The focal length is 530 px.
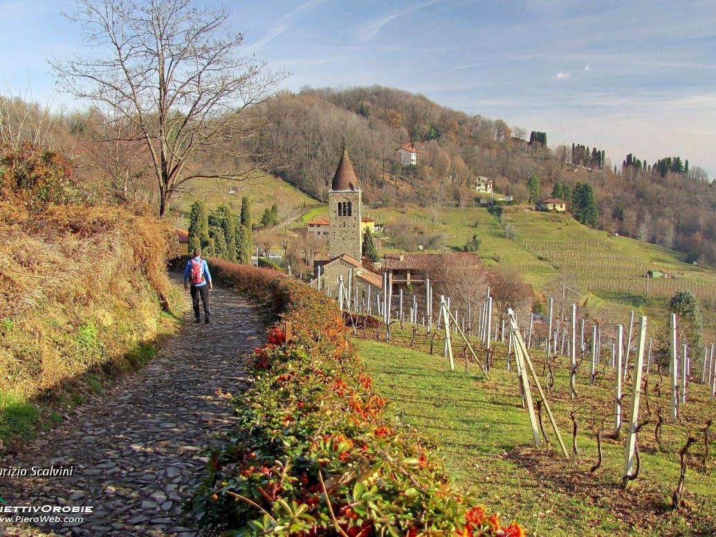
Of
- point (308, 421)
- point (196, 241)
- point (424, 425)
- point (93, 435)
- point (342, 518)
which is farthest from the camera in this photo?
point (196, 241)

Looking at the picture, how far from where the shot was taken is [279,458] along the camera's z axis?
260 centimetres

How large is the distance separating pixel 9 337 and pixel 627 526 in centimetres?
617

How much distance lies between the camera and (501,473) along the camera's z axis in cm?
531

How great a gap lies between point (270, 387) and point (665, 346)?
2454cm

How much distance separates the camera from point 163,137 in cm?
1703

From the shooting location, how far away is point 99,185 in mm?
13373

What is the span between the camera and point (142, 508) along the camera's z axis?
152 inches

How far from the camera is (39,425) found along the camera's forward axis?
5.24 metres

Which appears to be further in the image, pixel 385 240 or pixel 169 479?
pixel 385 240

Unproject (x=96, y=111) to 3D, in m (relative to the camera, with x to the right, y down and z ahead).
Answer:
(-11.46, -6.87, 23.37)

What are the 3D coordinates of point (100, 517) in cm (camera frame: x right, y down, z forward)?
(-179, 173, 370)

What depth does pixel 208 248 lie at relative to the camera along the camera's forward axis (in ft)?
123

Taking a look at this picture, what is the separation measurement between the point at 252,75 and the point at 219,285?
366 inches

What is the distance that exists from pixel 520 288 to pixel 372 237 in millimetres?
35599

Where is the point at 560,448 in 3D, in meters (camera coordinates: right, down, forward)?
(2.34, 2.07, 6.07)

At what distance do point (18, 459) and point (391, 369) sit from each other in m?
6.84

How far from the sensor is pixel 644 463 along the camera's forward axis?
230 inches

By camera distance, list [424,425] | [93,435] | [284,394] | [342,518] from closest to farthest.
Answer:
[342,518] → [284,394] → [93,435] → [424,425]

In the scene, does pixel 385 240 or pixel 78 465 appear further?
pixel 385 240

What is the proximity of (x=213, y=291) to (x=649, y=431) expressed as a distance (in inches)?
651

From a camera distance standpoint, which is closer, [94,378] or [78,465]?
[78,465]

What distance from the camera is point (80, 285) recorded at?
7461 millimetres
